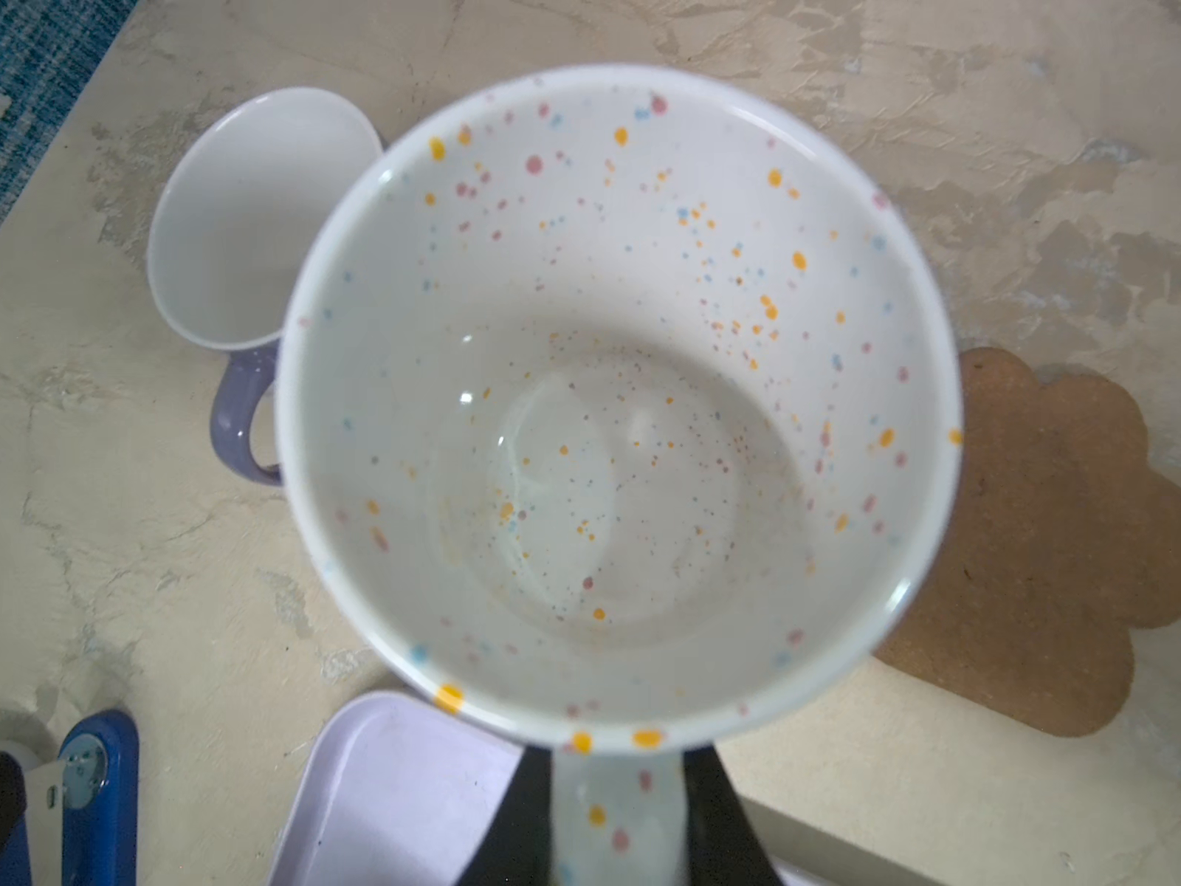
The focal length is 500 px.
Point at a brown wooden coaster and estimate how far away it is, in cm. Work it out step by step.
Location: (1072, 558)
Endpoints: (1011, 716), (1106, 380)
Size in pixels = √((1106 - 1011)² + (716 - 380)²) = 349 px
True size ≈ 11.9 cm
Distance from the camera = focal length · true size / size in pixels = 500 · 11.9 / 349 = 17.0 cm
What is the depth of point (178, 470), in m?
0.260
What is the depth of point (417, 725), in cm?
20.8
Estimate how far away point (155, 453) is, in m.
0.266
